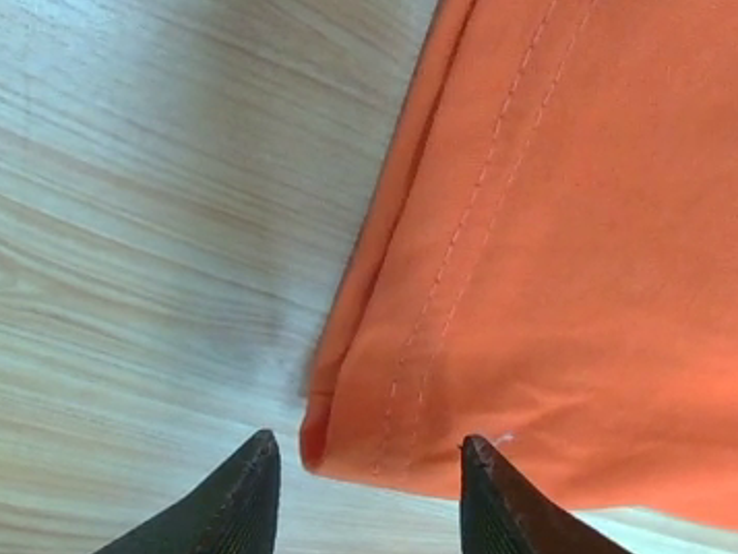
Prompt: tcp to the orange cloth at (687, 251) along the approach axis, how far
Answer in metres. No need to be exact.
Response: 0.03 m

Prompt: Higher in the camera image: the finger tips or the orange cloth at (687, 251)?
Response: the orange cloth at (687, 251)

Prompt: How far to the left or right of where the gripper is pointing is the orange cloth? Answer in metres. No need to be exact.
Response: right by 0.06 m

